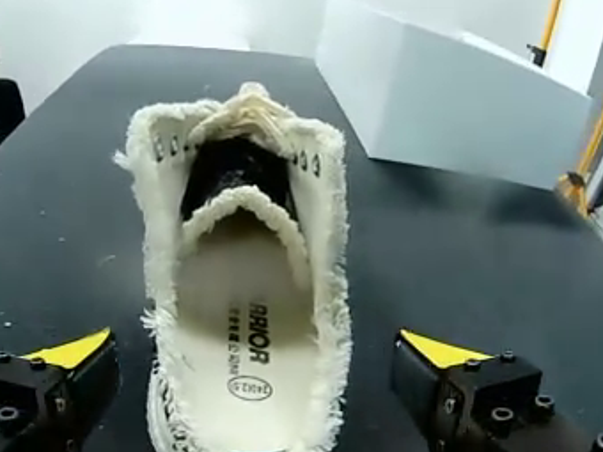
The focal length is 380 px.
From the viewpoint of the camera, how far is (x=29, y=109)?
1368 mm

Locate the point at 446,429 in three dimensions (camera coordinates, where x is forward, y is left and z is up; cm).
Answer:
(7.9, -3.7, -5.1)

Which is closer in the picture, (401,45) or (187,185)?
(187,185)

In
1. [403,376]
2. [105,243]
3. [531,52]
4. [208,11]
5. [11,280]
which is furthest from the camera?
[208,11]

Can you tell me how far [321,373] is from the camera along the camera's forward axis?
0.405 feet

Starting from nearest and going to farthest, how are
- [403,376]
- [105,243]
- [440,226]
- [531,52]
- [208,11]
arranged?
[403,376], [105,243], [440,226], [531,52], [208,11]

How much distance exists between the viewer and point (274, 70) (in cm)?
57.0

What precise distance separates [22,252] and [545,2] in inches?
88.66

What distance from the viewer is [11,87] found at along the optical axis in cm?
89.0

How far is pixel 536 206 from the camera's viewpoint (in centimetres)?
38.1

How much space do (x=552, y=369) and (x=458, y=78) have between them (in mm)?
271

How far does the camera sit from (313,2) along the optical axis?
4.396ft

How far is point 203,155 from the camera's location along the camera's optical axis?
0.19 meters

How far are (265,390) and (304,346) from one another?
0.097 ft

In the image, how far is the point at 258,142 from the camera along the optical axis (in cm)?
20.7

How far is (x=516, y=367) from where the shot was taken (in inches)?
2.88

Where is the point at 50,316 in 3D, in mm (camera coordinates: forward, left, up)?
(158, 128, -49)

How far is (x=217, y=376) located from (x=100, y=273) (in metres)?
0.10

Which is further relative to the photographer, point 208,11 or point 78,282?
point 208,11

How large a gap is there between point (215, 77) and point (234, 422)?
1.584 ft

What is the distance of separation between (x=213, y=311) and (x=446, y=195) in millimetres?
267

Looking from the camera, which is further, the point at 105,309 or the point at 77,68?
the point at 77,68

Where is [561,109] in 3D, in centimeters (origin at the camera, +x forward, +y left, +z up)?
(35.3, -31.6, 13.2)
